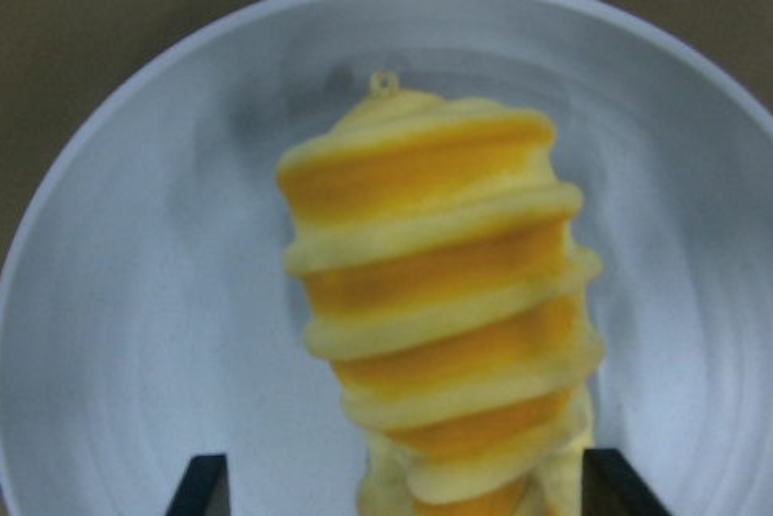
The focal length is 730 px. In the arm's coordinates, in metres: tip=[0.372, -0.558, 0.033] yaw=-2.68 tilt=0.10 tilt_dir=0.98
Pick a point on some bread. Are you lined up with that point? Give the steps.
Bread: pixel (448, 343)
Going straight down, the gripper lands at: (403, 486)
Offset right in the picture ≈ 0.008 m
Offset up in the picture ≈ 0.037 m
Picture right, in the arm's axes = (cos(yaw), sin(yaw)) = (cos(-2.68), sin(-2.68)) = (-0.895, -0.445)
Picture up, in the arm's axes = (-sin(yaw), cos(yaw)) = (0.445, -0.895)
Move = offset right × picture right + offset up × picture up = 0.008 × (-0.895, -0.445) + 0.037 × (0.445, -0.895) = (0.009, -0.037) m
Goal = tip + move = (0.372, -0.558) + (0.009, -0.037) = (0.381, -0.595) m
Distance to move = √(0.009² + (-0.037)²) = 0.038 m
Lined up (within 0.02 m)? 0.038 ≥ 0.02, so no
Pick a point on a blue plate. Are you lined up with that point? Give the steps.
Blue plate: pixel (138, 313)
Going straight down, the gripper lands at: (403, 486)
Offset right in the picture ≈ -0.068 m
Offset up in the picture ≈ 0.031 m
Picture right, in the arm's axes = (cos(yaw), sin(yaw)) = (cos(-2.68), sin(-2.68)) = (-0.895, -0.445)
Picture up, in the arm's axes = (-sin(yaw), cos(yaw)) = (0.445, -0.895)
Move = offset right × picture right + offset up × picture up = -0.068 × (-0.895, -0.445) + 0.031 × (0.445, -0.895) = (0.075, 0.003) m
Goal = tip + move = (0.372, -0.558) + (0.075, 0.003) = (0.447, -0.555) m
Distance to move = √(0.075² + 0.003²) = 0.075 m
Lined up (within 0.02 m)? 0.075 ≥ 0.02, so no
